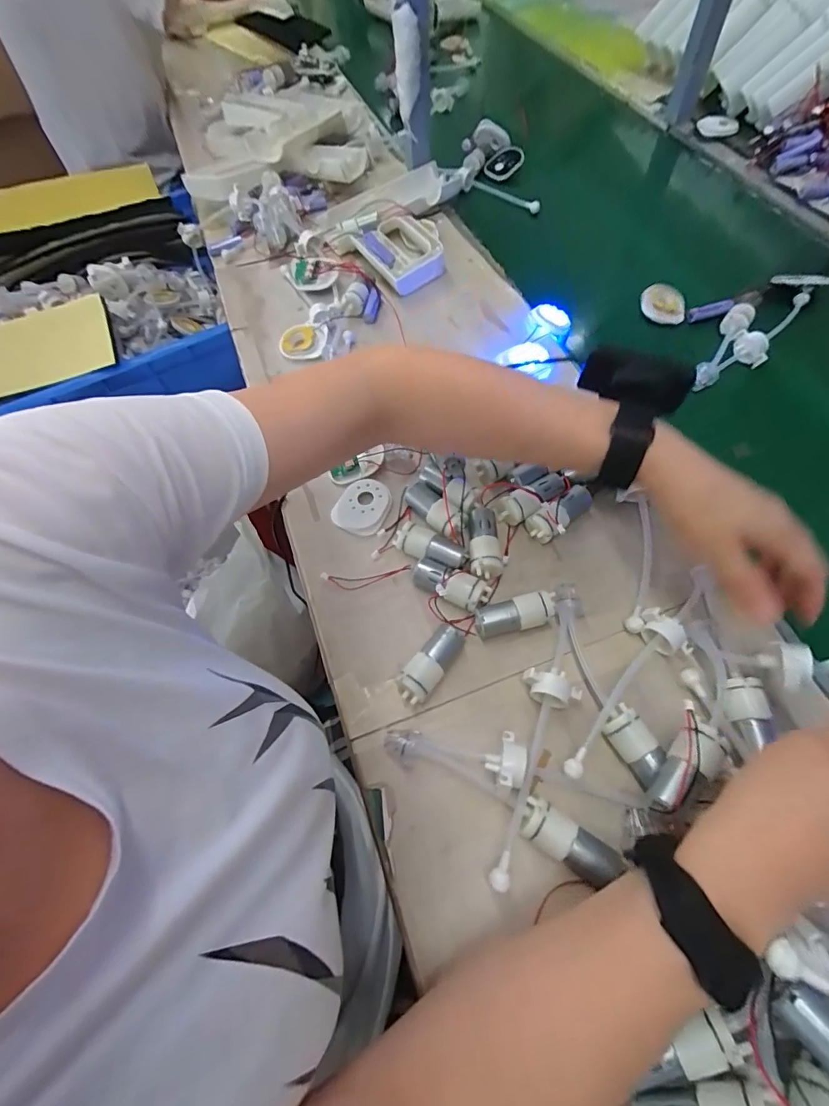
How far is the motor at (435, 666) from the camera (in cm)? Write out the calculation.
Edge pixels: (459, 629), (404, 702)
Real span ≈ 6.9 cm
Apparent span = √((459 - 404)² + (702 - 629)²) = 91 px
Focal length ≈ 470 px
Depth = focal length × real span / apparent span = 470 × 6.9 / 91 = 35.6 cm
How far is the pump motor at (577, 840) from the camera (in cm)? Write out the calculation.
Edge pixels: (526, 807), (622, 874)
Real span ≈ 7.4 cm
Apparent span = √((622 - 526)² + (874 - 807)²) = 117 px
Depth = focal length × real span / apparent span = 470 × 7.4 / 117 = 29.7 cm
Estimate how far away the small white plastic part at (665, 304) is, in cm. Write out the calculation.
Edge pixels: (639, 304), (685, 304)
Real span ≈ 5.4 cm
Apparent span = 685 - 639 = 46 px
Depth = focal length × real span / apparent span = 470 × 5.4 / 46 = 55.2 cm
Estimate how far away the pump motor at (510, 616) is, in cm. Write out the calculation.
Edge pixels: (475, 626), (555, 604)
Real span ≈ 6.6 cm
Apparent span = √((555 - 475)² + (626 - 604)²) = 83 px
Depth = focal length × real span / apparent span = 470 × 6.6 / 83 = 37.4 cm
